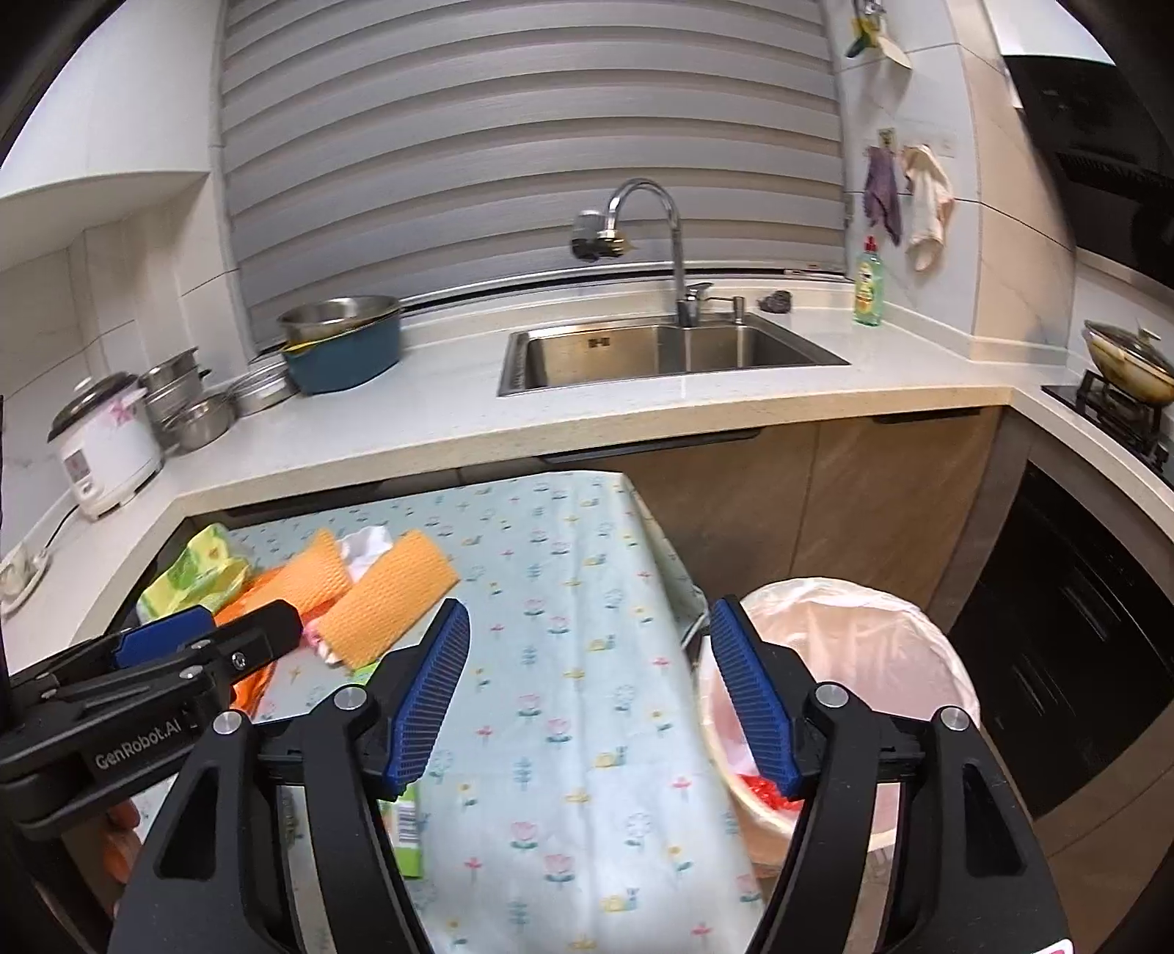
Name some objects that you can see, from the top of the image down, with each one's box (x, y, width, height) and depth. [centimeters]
1. purple towel: [864, 146, 39, 100]; 75.3 cm
2. chrome faucet: [571, 178, 128, 149]; 70.0 cm
3. green dish soap bottle: [854, 236, 31, 91]; 87.1 cm
4. stainless steel pot: [278, 296, 123, 49]; 84.2 cm
5. stainless steel sink: [499, 314, 349, 82]; 98.1 cm
6. blue plastic basin: [282, 316, 118, 79]; 76.2 cm
7. stainless steel pot: [228, 354, 69, 63]; 78.2 cm
8. orange cloth: [231, 529, 121, 93]; 34.1 cm
9. orange cloth: [318, 530, 141, 139]; 37.1 cm
10. white trash bin: [697, 578, 283, 293]; 36.2 cm

